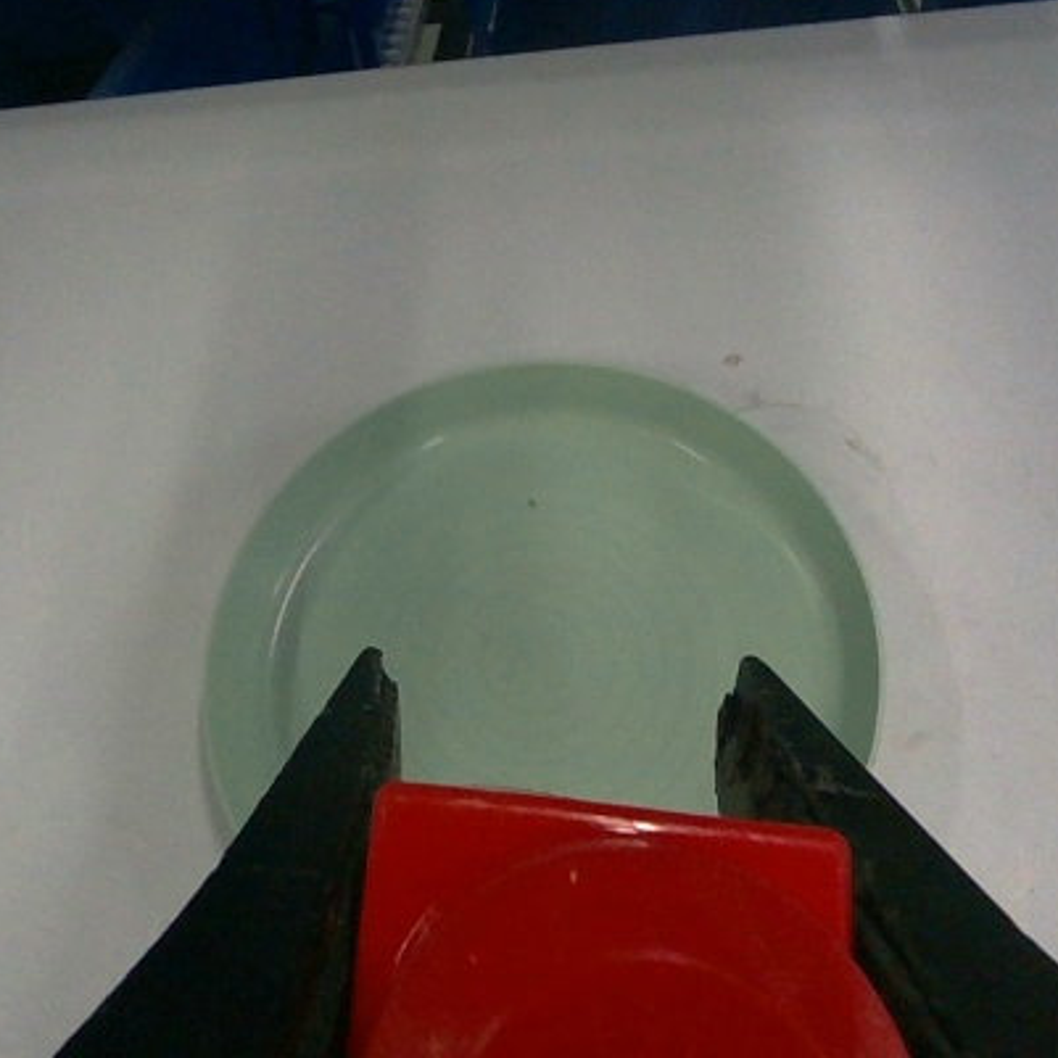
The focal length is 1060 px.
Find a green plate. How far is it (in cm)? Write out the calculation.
Location: (550, 558)
Edge pixels: (216, 609), (862, 573)
Size in pixels = sqrt((862 - 216)**2 + (609 - 573)**2) = 647 px
True size ~ 19.0 cm
Distance = focal length * true size / size in pixels = 1060 * 19.0 / 647 = 31.1 cm
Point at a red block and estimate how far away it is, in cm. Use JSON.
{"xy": [602, 930], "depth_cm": 6.1}
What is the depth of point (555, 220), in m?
0.403
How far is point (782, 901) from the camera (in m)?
0.064
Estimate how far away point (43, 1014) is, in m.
0.273
